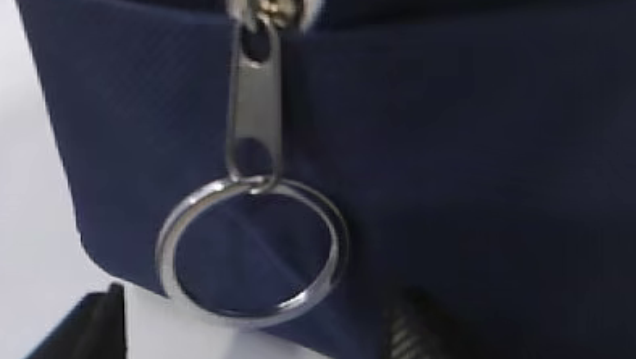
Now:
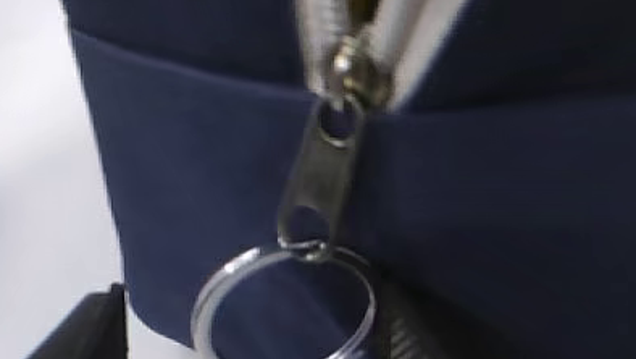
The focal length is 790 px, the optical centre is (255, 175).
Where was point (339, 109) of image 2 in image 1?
[254, 30]
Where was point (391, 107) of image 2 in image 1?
[303, 27]
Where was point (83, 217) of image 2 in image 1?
[41, 175]
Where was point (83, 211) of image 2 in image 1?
[41, 169]
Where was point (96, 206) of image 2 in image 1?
[53, 164]
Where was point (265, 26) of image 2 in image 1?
out of view
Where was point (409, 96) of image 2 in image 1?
[316, 14]
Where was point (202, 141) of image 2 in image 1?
[136, 71]
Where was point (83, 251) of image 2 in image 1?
[41, 207]
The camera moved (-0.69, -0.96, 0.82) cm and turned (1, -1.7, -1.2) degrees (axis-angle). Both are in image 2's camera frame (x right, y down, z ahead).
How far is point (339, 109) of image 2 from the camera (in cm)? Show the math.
In image 1: (254, 30)
Lens distortion: small
Without the rotation = (254, 30) rotated by (-1, 1.7, 1.2) degrees = (280, 44)
Parallax in y = 44 - 109 = -65 px
Pixels from centre = 44 - 175 = -131 px
Depth = (focal length * move down - pixels from centre * move ahead) / parallax = (790 * (-0.96) - (-131) * 0.82) / (-65) = (-758.4 - (-107.42)) / (-65) = -650.98 / (-65) = 10.0 cm
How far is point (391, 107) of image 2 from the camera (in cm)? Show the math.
In image 1: (303, 27)
Lens distortion: small
Without the rotation = (303, 27) rotated by (-1, 1.7, 1.2) degrees = (329, 42)
Parallax in y = 42 - 107 = -65 px
Pixels from centre = 42 - 175 = -133 px
Depth = (focal length * move down - pixels from centre * move ahead) / parallax = (790 * (-0.96) - (-133) * 0.82) / (-65) = (-758.4 - (-109.06)) / (-65) = -649.34 / (-65) = 10.0 cm
